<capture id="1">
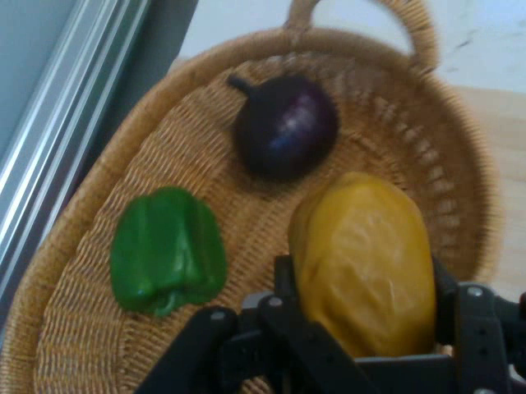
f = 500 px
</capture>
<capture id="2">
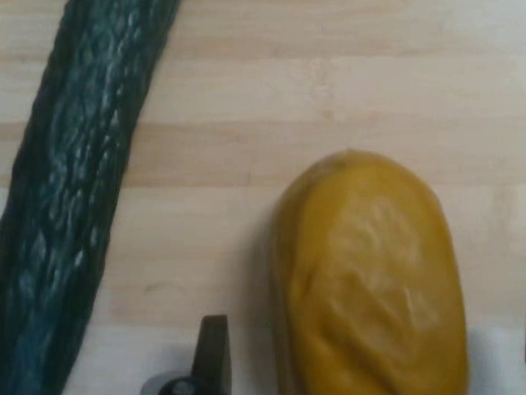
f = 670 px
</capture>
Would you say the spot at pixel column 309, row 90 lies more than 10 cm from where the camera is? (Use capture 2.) yes
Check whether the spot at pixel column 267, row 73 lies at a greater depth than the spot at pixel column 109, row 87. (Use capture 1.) no
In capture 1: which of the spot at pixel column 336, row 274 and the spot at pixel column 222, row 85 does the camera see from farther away the spot at pixel column 222, row 85
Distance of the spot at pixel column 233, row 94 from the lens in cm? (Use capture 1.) 39.3 cm
